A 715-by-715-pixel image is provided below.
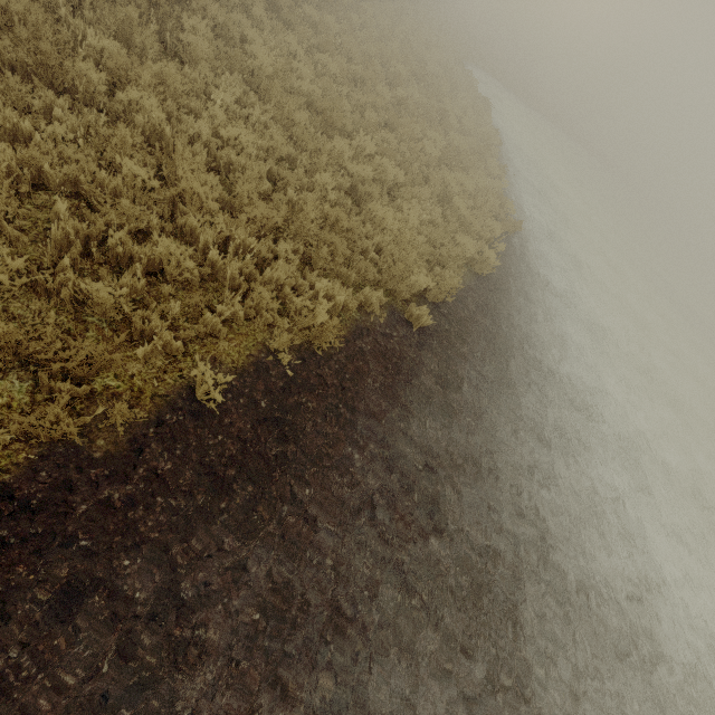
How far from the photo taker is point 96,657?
262 centimetres

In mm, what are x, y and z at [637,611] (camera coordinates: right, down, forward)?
(5079, 4613, 6488)

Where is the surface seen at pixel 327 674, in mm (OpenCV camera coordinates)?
(-279, 2990, 3375)

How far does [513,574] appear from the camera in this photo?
5.24 meters

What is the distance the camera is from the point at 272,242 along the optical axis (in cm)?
533

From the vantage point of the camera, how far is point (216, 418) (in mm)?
3918

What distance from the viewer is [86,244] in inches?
157

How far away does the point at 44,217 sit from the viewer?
393 centimetres

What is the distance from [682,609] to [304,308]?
9795 mm

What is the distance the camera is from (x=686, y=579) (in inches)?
320

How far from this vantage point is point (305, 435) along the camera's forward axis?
443cm

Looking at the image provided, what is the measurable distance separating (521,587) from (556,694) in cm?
121

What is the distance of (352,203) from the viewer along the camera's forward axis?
306 inches

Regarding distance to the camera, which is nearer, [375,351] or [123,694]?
[123,694]

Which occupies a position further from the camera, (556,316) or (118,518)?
(556,316)

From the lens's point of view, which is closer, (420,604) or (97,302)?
(97,302)

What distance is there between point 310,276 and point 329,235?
871mm

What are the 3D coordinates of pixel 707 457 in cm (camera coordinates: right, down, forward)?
(1323, 378, 1351)

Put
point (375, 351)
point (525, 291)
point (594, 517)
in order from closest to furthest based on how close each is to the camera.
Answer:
point (375, 351) < point (594, 517) < point (525, 291)

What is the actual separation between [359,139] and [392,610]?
363 inches

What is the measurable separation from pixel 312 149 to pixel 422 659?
838 centimetres

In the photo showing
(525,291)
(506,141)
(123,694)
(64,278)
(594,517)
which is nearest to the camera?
(123,694)
